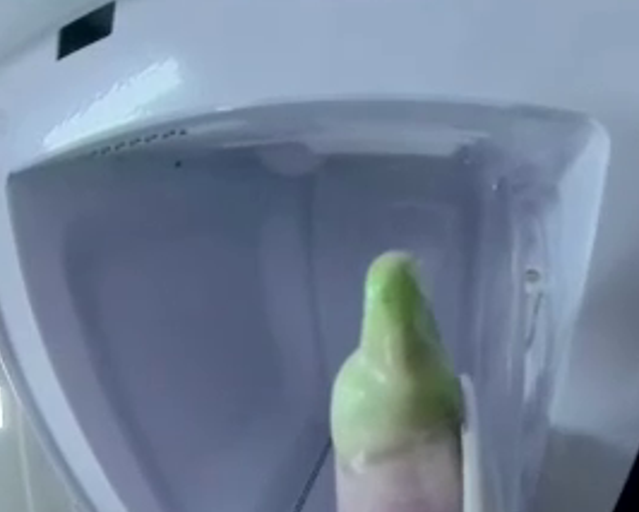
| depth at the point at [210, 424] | 22.0 cm |
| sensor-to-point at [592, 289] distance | 6.5 cm |
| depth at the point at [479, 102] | 7.1 cm |
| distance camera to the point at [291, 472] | 29.8 cm |
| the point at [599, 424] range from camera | 6.8 cm |
